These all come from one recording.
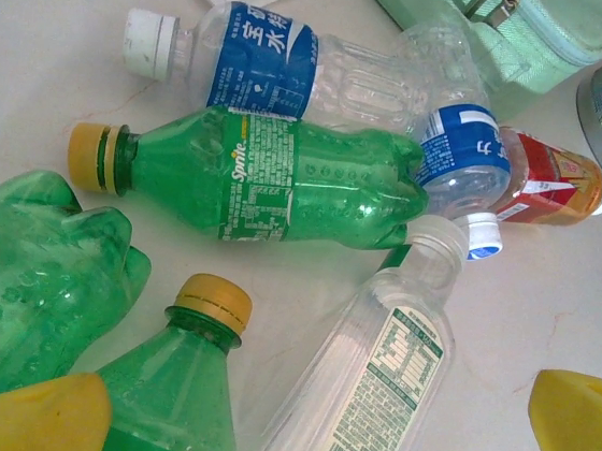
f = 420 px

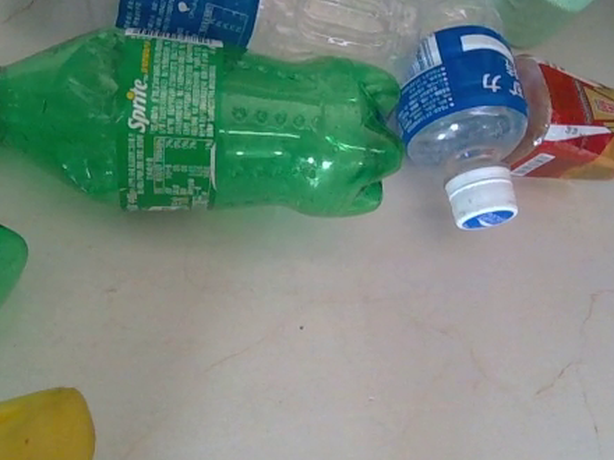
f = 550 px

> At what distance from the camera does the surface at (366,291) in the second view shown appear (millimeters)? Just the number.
247
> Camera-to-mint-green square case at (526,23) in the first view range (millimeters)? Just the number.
305
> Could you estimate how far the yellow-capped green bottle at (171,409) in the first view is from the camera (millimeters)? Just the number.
136
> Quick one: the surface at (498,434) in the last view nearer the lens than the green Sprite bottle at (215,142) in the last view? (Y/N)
N
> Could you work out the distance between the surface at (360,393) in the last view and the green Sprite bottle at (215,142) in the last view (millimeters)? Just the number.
121
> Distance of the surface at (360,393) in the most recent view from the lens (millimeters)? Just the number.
229
